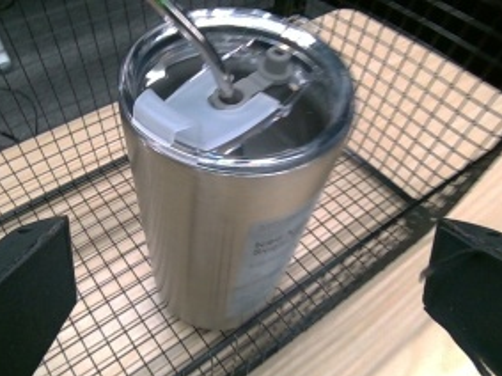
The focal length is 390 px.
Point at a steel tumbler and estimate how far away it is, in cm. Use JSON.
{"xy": [235, 178], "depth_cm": 12.6}
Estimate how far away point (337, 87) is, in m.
0.145
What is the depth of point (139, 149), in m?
0.140
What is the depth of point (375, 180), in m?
0.343
